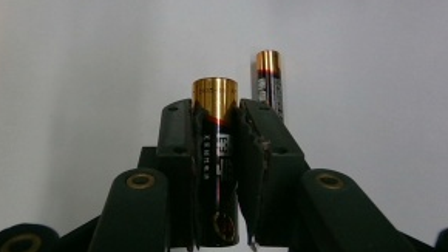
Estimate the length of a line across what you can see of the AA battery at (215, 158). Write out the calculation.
Physical span: about 4.8 cm
Opposite edges: (215, 78), (215, 246)
Span in pixels = 246 - 78 = 168 px
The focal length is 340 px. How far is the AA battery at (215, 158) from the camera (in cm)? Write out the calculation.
Distance from the camera = focal length * physical span / span in pixels = 340 * 4.8 / 168 = 9.7 cm
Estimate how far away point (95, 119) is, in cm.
21.0
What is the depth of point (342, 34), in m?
0.211
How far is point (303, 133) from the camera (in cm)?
19.6
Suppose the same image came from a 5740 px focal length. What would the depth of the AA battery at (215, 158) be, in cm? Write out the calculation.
Distance from the camera = focal length * physical span / span in pixels = 5740 * 4.8 / 168 = 164.0 cm
